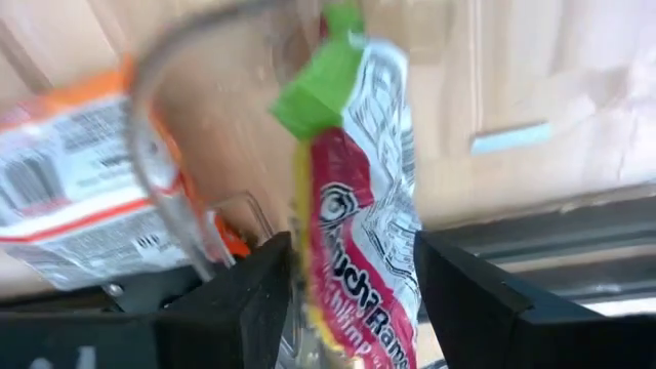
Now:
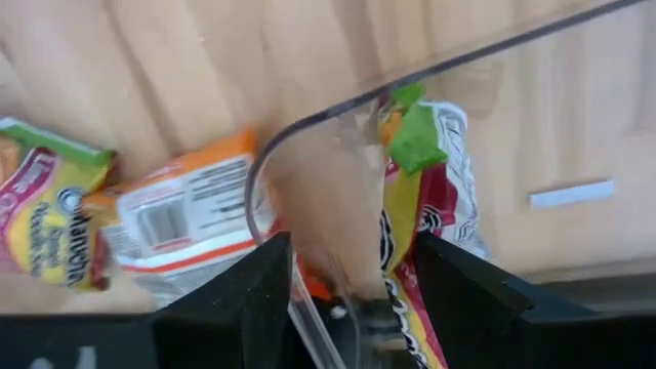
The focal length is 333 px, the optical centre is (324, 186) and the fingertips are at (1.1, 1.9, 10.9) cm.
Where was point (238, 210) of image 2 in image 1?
[127, 163]
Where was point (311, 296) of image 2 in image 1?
[231, 256]
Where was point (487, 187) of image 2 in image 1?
[425, 131]
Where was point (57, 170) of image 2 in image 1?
out of view
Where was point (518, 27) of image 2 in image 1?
out of view
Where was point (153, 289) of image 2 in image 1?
[32, 260]
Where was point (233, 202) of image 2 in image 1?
[120, 153]
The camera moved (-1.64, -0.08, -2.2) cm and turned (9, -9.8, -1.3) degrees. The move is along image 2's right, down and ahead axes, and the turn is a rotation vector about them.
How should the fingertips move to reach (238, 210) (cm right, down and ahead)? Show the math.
Same point in image 1: (127, 163)
Lens distortion: small
Without the rotation = (127, 163) rotated by (-9, 9.8, 1.3) degrees = (197, 212)
Shift in x = 197 - 238 = -41 px
Pixels from centre = 197 - 324 = -127 px
Depth = (focal length · move right - pixels from centre · move ahead) / shift = (333 · (-1.64) - (-127) · (-2.2)) / (-41) = (-546.12 - 279.4) / (-41) = -825.52 / (-41) = 20.1 cm
Right of the camera = (x - centre x) · depth / focal length = (238 - 324) · 20.1 / 333 = -5.2 cm
Down from the camera = (y - centre y) · depth / focal length = (210 - 186) · 20.1 / 333 = 1.4 cm
Offset = (right, down, depth) - fingertips = (-5.2, 1.4, 20.1) - (1.1, 1.9, 10.9) = (-6.3, -0.5, 9.2) cm
If I closed now, would that point be between the fingertips? no
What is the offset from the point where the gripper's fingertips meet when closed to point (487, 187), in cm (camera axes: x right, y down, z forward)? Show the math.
Same point in image 1: (425, 131)
Lens distortion: small
Without the rotation = (425, 131) rotated by (-9, 9.8, 1.3) degrees = (490, 185)
Shift in x = 490 - 487 = 3 px, too small to triangulate
Depth ≈ 19.7 cm
Right of the camera = (x - centre x) · depth / focal length = (487 - 324) · 19.7 / 333 = 9.6 cm
Down from the camera = (y - centre y) · depth / focal length = (187 - 186) · 19.7 / 333 = 0.1 cm
Offset = (right, down, depth) - fingertips = (9.6, 0.1, 19.7) - (1.1, 1.9, 10.9) = (8.5, -1.8, 8.8) cm
If I closed now, would that point be between the fingertips? no
